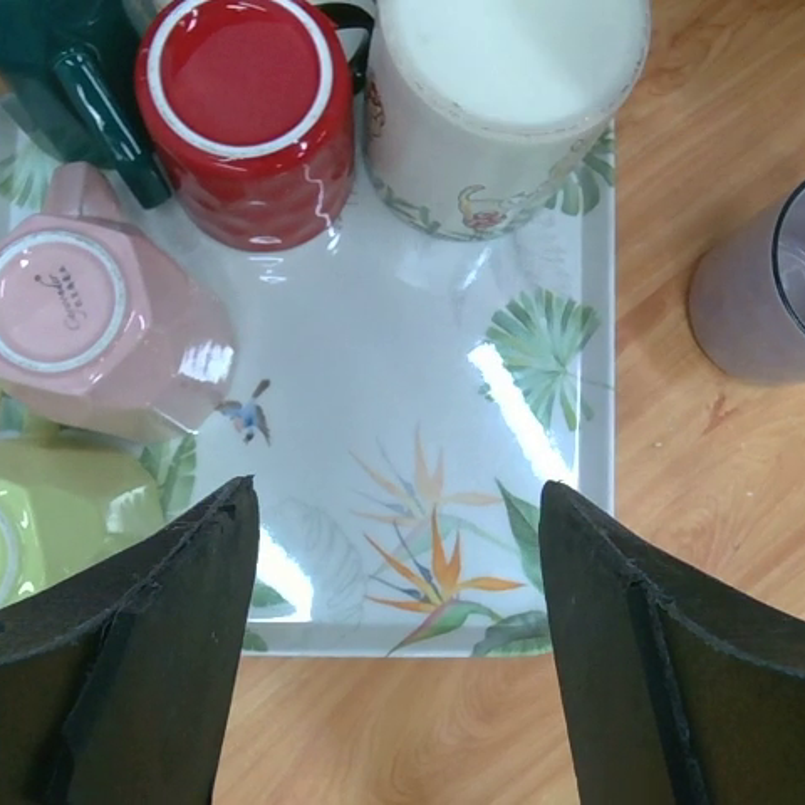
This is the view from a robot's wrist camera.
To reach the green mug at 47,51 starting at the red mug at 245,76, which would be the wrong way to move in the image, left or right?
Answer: Right.
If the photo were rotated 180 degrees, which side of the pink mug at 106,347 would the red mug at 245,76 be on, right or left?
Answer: Left.
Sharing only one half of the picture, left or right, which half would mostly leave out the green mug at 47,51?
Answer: Right.
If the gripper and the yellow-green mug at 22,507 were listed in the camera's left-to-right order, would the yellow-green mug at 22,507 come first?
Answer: Yes.
